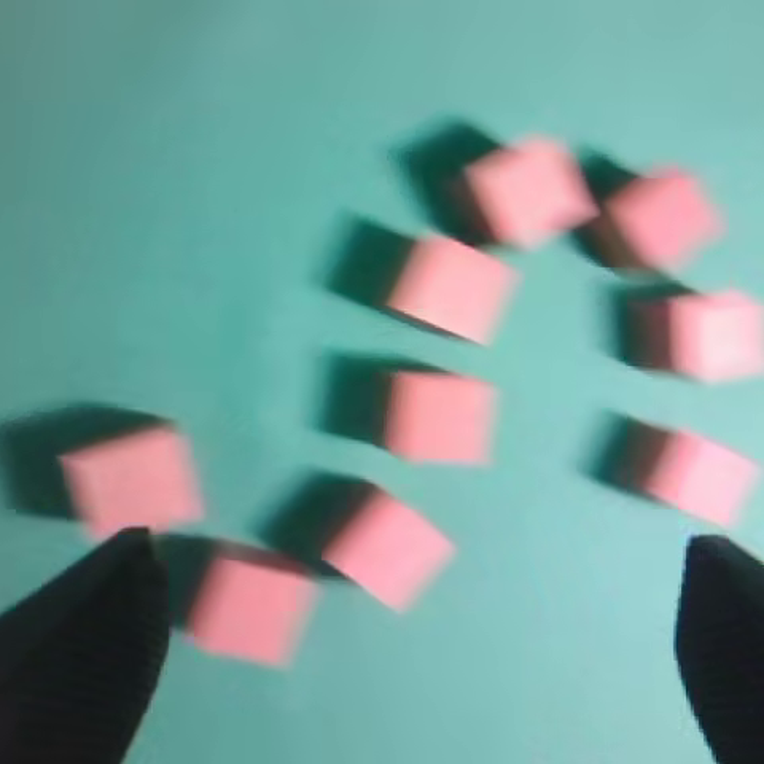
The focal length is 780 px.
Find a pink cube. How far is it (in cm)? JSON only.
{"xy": [389, 549], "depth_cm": 27.3}
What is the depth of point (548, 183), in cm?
28.0
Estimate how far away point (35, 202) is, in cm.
25.6
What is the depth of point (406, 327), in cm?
29.7
